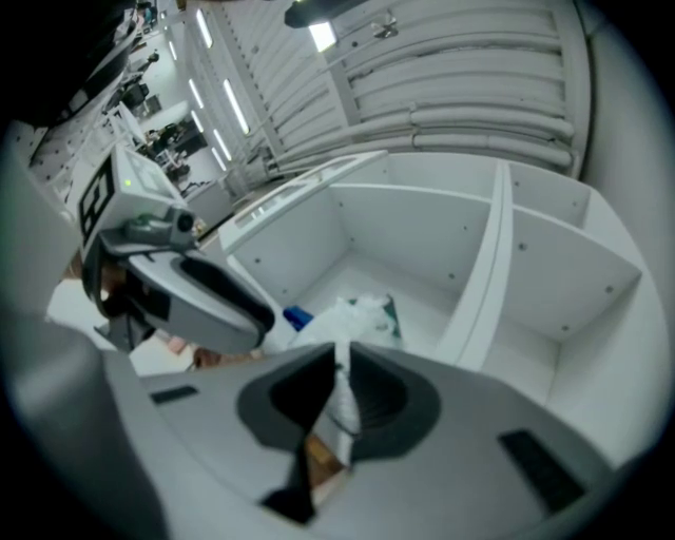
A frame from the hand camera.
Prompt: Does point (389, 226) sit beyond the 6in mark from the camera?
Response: yes

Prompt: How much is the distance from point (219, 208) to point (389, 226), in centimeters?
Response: They're about 256.6cm apart.

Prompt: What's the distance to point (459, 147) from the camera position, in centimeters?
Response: 69.7cm or so.

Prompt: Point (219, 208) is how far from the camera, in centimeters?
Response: 192.3cm, roughly.

